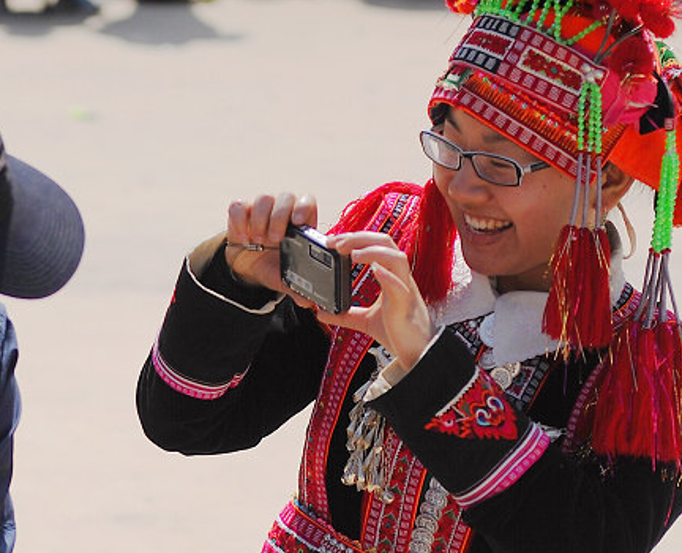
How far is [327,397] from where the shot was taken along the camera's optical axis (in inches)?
108

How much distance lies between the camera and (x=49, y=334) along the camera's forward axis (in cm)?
545

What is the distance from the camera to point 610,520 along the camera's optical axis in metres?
2.51

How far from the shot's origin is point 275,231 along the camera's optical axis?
259 cm

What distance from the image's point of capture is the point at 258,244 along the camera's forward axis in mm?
2597

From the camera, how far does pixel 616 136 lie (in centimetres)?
268

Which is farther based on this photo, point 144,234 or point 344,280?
point 144,234

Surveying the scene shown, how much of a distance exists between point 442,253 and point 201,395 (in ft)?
1.28

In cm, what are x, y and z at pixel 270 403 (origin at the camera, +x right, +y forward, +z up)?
(-10, 280, -18)

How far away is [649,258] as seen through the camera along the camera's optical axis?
8.72ft

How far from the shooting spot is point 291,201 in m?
2.60

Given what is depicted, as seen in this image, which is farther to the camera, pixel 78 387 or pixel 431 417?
pixel 78 387

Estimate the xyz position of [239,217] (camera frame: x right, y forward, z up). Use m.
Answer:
(-0.13, 2.60, 0.08)

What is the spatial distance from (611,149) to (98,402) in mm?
2550

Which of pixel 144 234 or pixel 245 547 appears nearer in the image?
pixel 245 547

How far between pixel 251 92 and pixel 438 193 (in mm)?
5761

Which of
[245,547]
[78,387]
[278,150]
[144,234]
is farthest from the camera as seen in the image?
[278,150]

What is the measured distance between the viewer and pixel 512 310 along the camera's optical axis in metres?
2.71

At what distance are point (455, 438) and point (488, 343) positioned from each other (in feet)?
0.79

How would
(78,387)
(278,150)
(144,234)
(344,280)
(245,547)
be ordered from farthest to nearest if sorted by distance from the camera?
(278,150), (144,234), (78,387), (245,547), (344,280)

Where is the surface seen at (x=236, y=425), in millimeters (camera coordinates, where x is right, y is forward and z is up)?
(-145, 2771, -206)

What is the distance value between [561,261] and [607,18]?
0.32m

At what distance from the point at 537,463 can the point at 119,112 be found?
18.6ft
